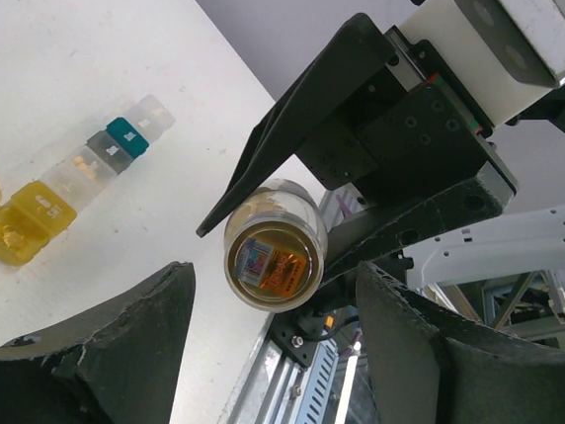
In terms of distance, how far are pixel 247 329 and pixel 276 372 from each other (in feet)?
0.191

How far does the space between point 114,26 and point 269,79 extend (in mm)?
292

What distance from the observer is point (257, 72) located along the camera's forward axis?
684mm

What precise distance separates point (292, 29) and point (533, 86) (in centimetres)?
55.0

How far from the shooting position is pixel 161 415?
0.108 m

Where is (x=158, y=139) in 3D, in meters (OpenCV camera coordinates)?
(-0.139, -0.080, 0.431)

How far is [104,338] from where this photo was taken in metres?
0.074

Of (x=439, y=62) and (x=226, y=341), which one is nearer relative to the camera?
(x=439, y=62)

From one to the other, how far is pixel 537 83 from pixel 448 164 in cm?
4.8

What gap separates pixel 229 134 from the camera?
53.0 cm

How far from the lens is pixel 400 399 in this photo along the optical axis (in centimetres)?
9.4

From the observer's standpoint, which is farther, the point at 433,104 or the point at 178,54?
the point at 178,54

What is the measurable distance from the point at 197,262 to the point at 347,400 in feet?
0.872

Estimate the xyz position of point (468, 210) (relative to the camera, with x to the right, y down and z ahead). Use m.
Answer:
(0.079, -0.001, 0.165)

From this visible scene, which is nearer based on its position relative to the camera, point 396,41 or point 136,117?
point 396,41

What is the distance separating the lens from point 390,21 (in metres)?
0.588

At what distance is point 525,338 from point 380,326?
2792mm

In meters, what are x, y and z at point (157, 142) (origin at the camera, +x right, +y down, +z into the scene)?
(-0.139, -0.077, 0.428)

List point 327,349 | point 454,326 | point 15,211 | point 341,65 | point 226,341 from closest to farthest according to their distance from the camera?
point 454,326
point 341,65
point 15,211
point 226,341
point 327,349

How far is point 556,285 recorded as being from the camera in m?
1.908

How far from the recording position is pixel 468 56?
6.01 inches

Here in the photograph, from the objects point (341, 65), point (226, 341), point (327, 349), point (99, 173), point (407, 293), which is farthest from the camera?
point (327, 349)

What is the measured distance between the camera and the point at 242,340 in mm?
402
